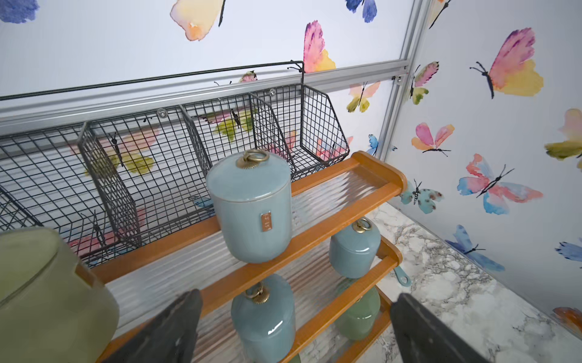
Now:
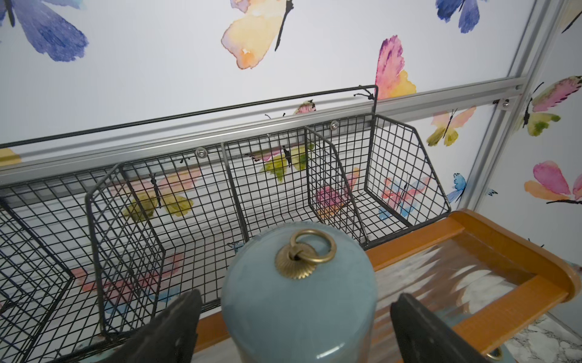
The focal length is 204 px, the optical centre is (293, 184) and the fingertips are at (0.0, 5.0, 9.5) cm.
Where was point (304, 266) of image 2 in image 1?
[252, 163]
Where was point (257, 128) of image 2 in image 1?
[209, 93]
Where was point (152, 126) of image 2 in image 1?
[113, 89]
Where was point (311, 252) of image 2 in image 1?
[255, 156]
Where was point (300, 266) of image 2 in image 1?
[250, 164]
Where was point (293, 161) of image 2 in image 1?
[241, 122]
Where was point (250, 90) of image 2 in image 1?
[199, 60]
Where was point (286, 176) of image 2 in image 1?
[236, 134]
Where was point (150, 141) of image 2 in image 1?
[112, 102]
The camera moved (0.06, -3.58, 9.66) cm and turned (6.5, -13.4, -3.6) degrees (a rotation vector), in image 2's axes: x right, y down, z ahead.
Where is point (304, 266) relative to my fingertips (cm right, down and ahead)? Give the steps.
Same point in image 1: (252, 163)
Lens distortion: small, but non-square pixels can throw off triangulation
Estimated depth: about 10.4 cm
Right of the camera: about 0.6 cm
Down from the camera: about 3.9 cm
Offset = (right, down, depth) - fingertips = (0.6, 3.9, 10.4) - (0.0, 5.0, 9.5) = (0.6, -1.1, 0.9) cm
Between the fingers? maybe
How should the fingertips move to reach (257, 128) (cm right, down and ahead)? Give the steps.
Same point in image 1: (209, 93)
Lens distortion: small, but non-square pixels can throw off triangulation
Estimated depth: about 26.8 cm
Right of the camera: about -4.7 cm
Down from the camera: about -7.0 cm
Offset = (right, down, depth) - fingertips = (-4.7, -7.0, 26.8) - (0.0, 5.0, 9.5) = (-4.7, -12.0, 17.3) cm
Between the fingers? no
